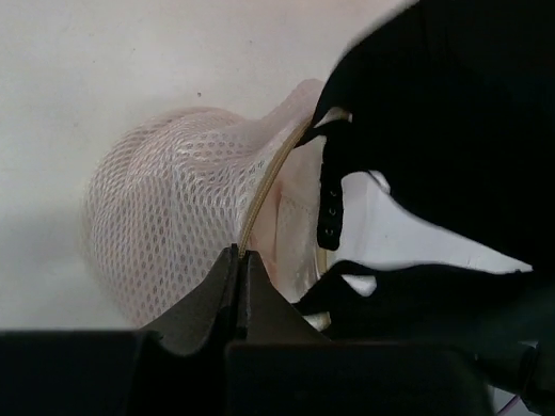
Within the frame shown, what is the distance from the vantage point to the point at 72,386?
3.0 centimetres

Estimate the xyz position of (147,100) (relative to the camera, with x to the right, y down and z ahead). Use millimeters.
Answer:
(-86, -71, 272)

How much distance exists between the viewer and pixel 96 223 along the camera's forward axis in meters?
0.231

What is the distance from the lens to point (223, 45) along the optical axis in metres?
0.307

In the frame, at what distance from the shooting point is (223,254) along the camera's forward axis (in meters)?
0.136

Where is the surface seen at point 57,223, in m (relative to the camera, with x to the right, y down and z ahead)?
(-0.130, 0.009, 0.239)

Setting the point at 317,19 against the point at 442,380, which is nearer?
the point at 442,380

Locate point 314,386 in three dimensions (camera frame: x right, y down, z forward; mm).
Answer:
(3, 13, 31)

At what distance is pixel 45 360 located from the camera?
3.2cm

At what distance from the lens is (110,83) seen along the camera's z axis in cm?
25.6

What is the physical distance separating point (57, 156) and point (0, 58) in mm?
59

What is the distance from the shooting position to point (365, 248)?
1.378 ft

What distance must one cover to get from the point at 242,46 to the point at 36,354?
1.041ft

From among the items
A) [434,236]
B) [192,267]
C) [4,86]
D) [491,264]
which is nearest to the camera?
[192,267]

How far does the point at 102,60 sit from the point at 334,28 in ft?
0.713

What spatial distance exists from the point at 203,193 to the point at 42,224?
12.1cm

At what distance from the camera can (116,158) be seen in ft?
0.813

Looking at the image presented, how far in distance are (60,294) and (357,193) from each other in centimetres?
27.2

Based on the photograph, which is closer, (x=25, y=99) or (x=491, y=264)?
(x=25, y=99)

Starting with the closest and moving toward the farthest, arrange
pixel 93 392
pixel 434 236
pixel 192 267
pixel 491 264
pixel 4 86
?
pixel 93 392 < pixel 192 267 < pixel 4 86 < pixel 434 236 < pixel 491 264

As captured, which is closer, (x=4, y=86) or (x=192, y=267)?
(x=192, y=267)

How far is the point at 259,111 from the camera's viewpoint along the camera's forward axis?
33.0cm

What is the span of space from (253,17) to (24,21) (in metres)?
0.164
